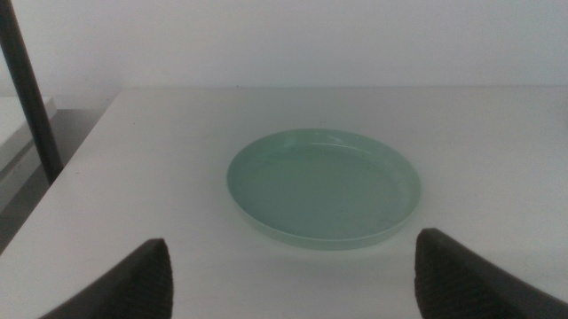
Is the dark pole at x=19, y=63 left or right of the gripper, and by how much? [cm] A rough figure will do. Maybe 24 cm to the left.
In the eye-in-hand camera, how far vertically is the dark pole at x=19, y=63 from the gripper's approach line? [cm] A rough figure will do. A correction of 2 cm up.
Does the TCP fall short of the dark pole at x=19, y=63 after 57 cm along its heading? Yes or no? No.
